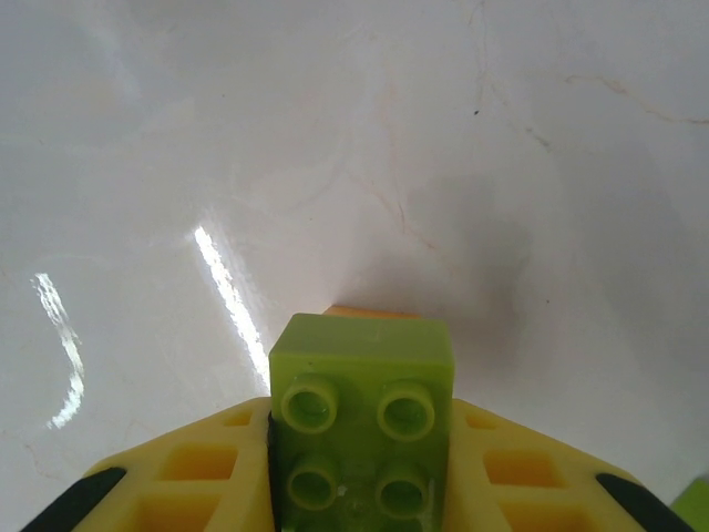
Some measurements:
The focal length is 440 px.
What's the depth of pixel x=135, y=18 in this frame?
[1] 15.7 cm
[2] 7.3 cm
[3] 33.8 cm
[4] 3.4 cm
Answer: 1
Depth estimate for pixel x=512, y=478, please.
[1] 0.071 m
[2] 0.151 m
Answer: 1
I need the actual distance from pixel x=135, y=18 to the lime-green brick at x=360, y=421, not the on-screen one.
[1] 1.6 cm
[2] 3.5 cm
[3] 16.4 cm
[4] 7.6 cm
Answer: 3
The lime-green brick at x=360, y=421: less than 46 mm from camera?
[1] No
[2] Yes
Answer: 1
